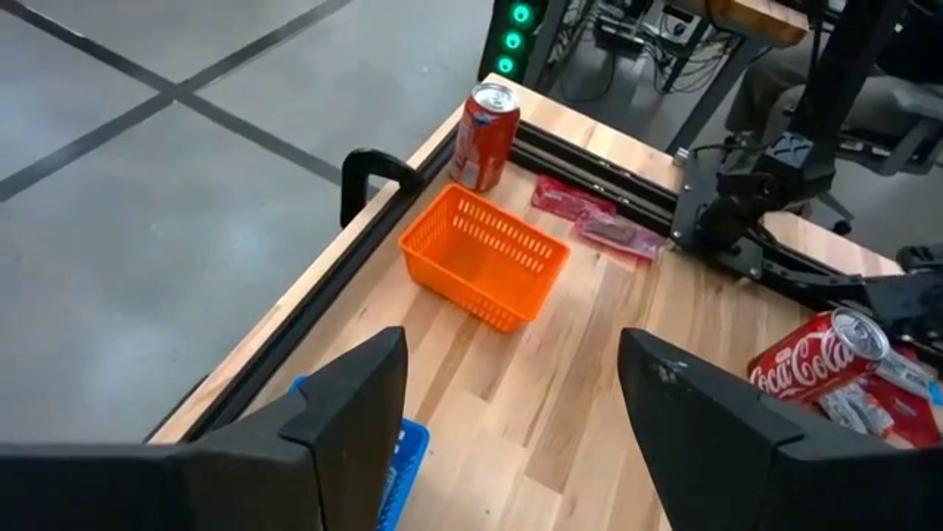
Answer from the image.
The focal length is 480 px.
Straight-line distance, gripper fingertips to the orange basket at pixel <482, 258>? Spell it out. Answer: Forty-four centimetres.
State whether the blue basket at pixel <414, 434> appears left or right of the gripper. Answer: Left.
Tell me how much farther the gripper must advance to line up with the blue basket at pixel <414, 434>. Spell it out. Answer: Twenty-one centimetres.
